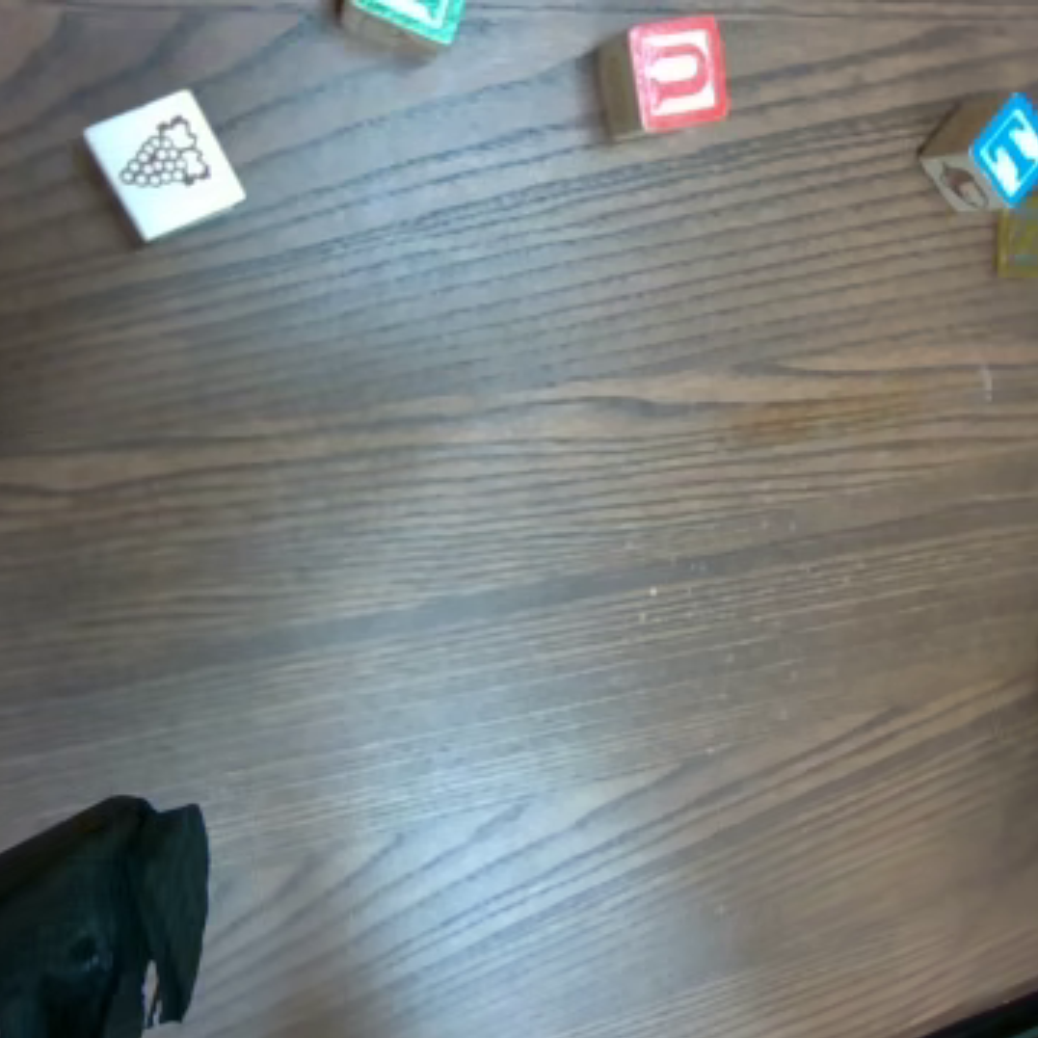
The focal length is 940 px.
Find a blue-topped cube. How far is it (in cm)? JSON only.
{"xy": [990, 148], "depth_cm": 33.5}
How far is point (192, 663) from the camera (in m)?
0.315
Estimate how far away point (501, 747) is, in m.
0.365
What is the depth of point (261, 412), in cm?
30.2
